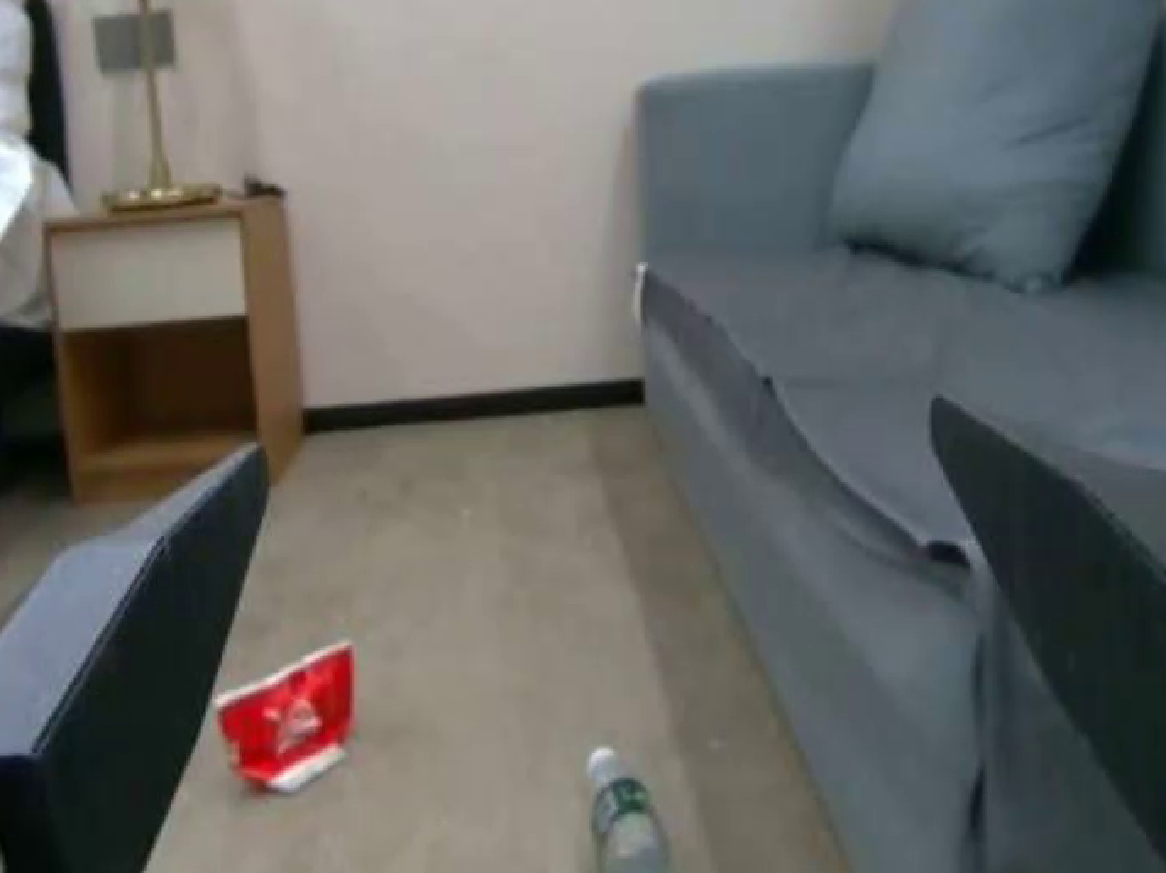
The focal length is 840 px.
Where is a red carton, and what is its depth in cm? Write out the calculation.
Location: (288, 716)
Opposite edges: (230, 756), (354, 697)
Span in pixels = √((354 − 230)² + (756 − 697)²) = 137 px
Real span ≈ 14.0 cm
Distance from the camera = focal length × real span / span in pixels = 840 × 14.0 / 137 = 85.8 cm
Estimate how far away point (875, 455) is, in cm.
65.1
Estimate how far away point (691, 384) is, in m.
1.191
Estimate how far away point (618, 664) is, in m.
1.049
